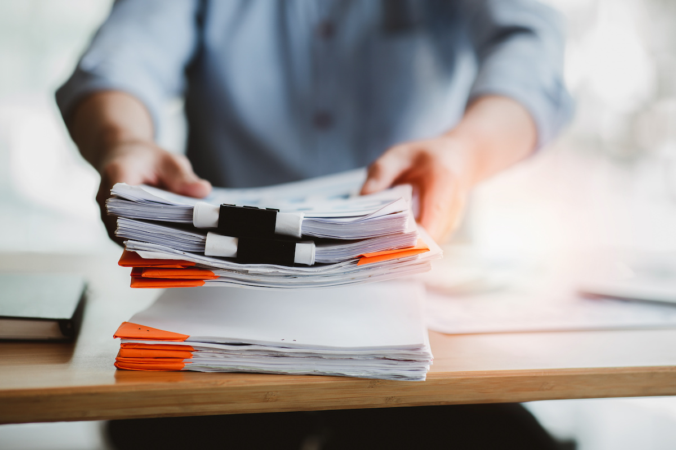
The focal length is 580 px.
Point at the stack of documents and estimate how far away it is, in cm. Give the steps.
Position in the image: (271, 234)
Opposite edges: (118, 234), (428, 237)
Size in pixels = √((428 − 118)² + (237 − 234)²) = 310 px
True size ≈ 22.0 cm
Depth = focal length × true size ÷ size in pixels = 580 × 22.0 ÷ 310 = 41.2 cm
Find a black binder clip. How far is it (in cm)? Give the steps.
Position in the image: (247, 221)
Opposite edges: (218, 219), (276, 223)
Size in pixels = √((276 − 218)² + (223 − 219)²) = 58 px
True size ≈ 4.0 cm
Depth = focal length × true size ÷ size in pixels = 580 × 4.0 ÷ 58 = 40.0 cm
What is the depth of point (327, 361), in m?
0.417
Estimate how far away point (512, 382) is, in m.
0.426
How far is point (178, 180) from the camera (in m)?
0.552
